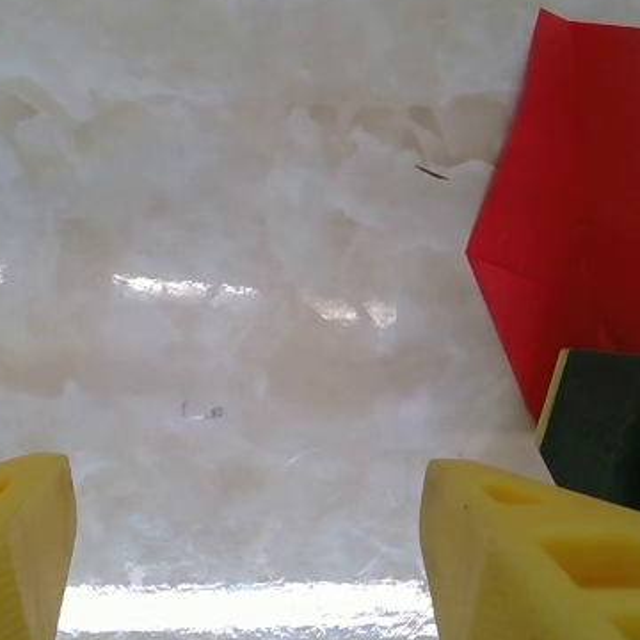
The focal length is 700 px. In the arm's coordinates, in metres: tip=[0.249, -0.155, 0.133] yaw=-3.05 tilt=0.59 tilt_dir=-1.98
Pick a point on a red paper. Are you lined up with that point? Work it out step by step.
Red paper: pixel (608, 246)
Spot straight below the gripper: (125, 372)
Offset right in the image ~ 0.163 m
Offset up in the image ~ 0.040 m
Image right, in the arm's axes = (cos(yaw), sin(yaw)) = (cos(-3.05), sin(-3.05)) = (-0.996, -0.091)
Image up, in the arm's axes = (-sin(yaw), cos(yaw)) = (0.091, -0.996)
Move = offset right * image right + offset up * image up = 0.163 * (-0.996, -0.091) + 0.040 * (0.091, -0.996) = (-0.159, -0.055) m
Goal = tip + move = (0.249, -0.155) + (-0.159, -0.055) = (0.090, -0.210) m
Distance to move = sqrt((-0.159)**2 + (-0.055)**2) = 0.168 m
Lined up (within 0.02 m)? 0.168 >= 0.02, so no
